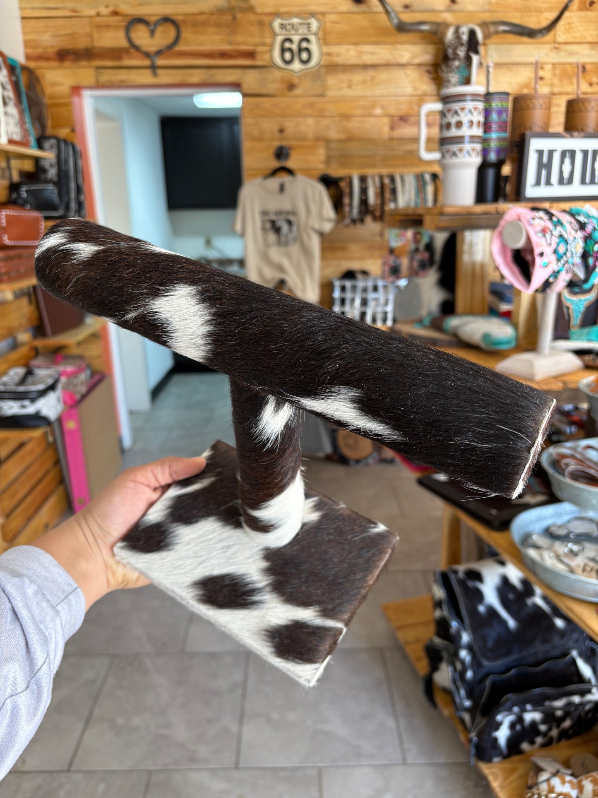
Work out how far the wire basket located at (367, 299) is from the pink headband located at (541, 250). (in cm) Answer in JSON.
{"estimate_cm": 156.9}
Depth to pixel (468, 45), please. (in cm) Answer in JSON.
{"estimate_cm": 255.5}
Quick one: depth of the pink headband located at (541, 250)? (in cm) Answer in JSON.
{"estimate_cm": 123.8}
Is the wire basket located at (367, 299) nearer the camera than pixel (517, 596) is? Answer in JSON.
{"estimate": false}
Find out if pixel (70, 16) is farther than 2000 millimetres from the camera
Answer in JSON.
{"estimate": true}
